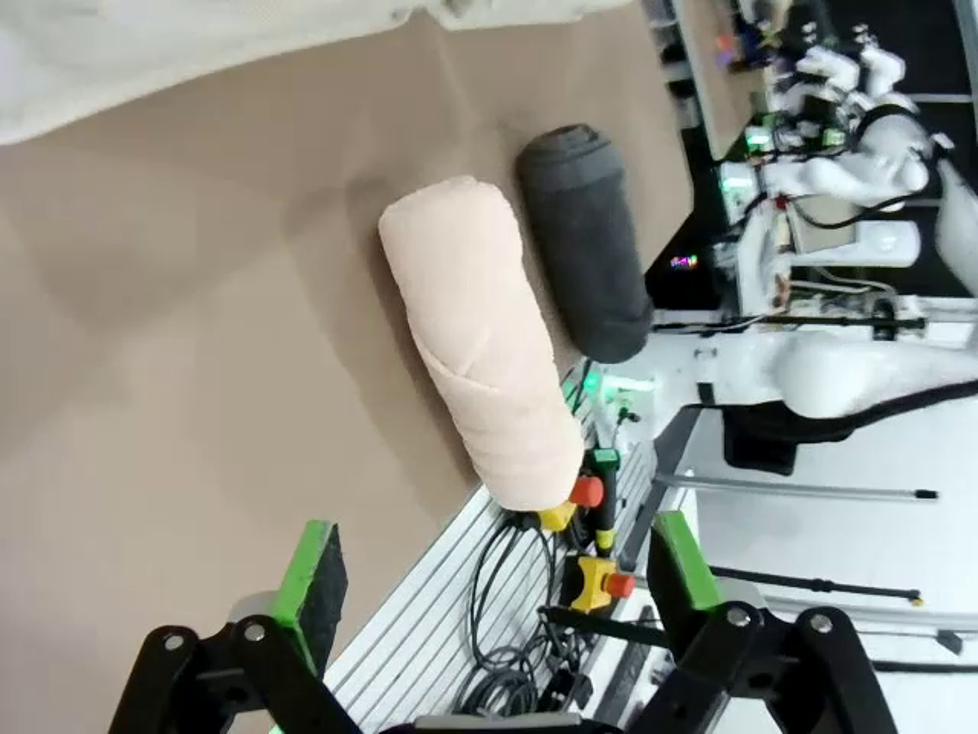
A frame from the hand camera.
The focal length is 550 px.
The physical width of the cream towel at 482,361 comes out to 7.7 centimeters.
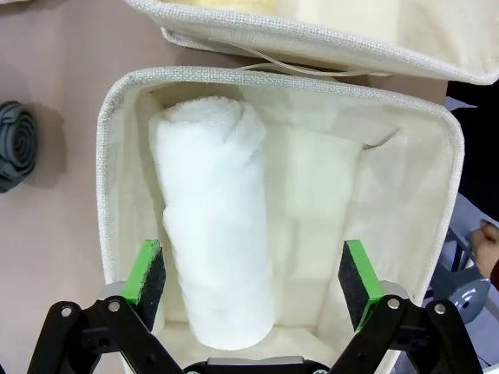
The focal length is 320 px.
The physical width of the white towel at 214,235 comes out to 7.4 centimeters.
